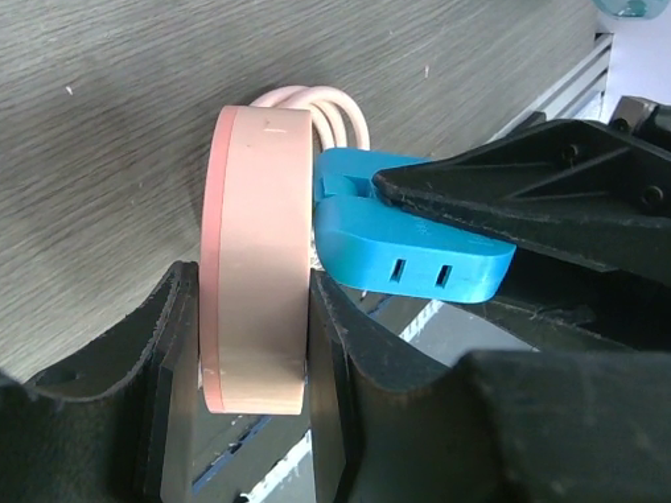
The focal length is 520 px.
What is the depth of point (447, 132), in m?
0.398
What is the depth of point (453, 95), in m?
0.390
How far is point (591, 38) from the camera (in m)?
0.573
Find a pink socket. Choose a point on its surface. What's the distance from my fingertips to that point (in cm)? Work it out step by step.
Where the fingertips would meet: at (252, 273), depth ≈ 14.9 cm
Pink socket: at (258, 194), depth ≈ 12.9 cm
Ahead = object depth − fingertip depth = 12.9 − 14.9 = -2.0 cm
Right of the fingertips ≈ 0.2 cm
Down from the fingertips ≈ -2.2 cm
Straight-line distance = √(ahead² + right² + down²) = √((-2.0)² + 0.2² + (-2.2)²) = 3.0 cm
